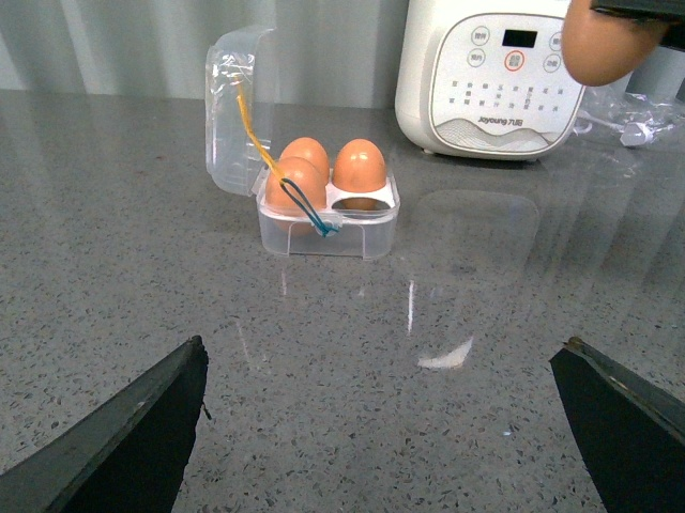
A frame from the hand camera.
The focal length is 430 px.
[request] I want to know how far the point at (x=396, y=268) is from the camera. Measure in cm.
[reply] About 29.7cm
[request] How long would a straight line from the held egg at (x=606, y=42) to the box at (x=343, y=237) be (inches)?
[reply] About 6.9in
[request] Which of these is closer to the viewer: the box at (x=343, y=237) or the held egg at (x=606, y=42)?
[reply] The held egg
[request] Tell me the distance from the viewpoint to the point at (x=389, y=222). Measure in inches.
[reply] About 11.5in
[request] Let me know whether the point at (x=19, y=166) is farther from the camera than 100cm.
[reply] No
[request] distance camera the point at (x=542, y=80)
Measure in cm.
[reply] About 41.6cm
